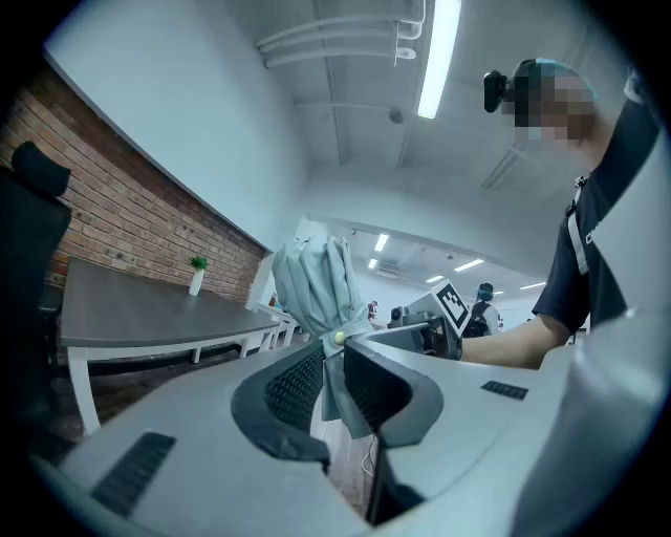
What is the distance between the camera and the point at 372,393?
71 mm

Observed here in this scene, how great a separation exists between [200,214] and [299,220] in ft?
4.276

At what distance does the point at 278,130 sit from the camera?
1.422 m

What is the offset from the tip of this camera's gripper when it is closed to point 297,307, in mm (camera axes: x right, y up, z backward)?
(-42, 15, -29)

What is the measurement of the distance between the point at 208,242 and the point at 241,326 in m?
0.921

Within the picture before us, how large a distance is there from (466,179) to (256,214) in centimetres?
320.1

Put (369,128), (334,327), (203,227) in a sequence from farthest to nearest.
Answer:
1. (369,128)
2. (203,227)
3. (334,327)

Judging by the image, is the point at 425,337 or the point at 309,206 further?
the point at 309,206

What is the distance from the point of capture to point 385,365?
68 millimetres

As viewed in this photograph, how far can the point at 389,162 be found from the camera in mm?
2205

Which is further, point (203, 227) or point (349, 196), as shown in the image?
point (349, 196)

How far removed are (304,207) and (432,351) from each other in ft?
7.935

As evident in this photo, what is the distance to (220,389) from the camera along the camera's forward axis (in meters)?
0.043

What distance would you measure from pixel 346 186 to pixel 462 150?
184.7 cm

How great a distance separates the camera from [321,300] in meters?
0.132

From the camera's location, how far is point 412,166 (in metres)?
2.213

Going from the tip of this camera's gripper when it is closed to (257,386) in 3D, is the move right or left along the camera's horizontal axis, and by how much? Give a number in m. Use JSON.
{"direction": "left", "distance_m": 0.039}

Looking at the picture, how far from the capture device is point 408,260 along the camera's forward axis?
4811 millimetres

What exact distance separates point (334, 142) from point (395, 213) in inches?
55.32

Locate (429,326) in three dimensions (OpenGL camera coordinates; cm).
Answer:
(10.1, -6.5, -14.9)

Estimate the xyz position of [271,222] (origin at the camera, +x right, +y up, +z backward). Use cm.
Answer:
(-80.2, 53.8, -187.2)

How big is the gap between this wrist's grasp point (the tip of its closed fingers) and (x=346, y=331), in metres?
0.017

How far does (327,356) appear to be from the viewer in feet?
0.396

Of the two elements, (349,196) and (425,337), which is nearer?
(425,337)

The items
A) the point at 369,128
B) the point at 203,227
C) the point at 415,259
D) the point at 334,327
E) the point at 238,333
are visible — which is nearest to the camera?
the point at 334,327

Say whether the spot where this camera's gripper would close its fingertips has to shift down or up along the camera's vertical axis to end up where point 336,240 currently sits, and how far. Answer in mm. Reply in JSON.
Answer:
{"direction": "up", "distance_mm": 79}

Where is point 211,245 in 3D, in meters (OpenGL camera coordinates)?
(-1.139, 0.182, -1.239)
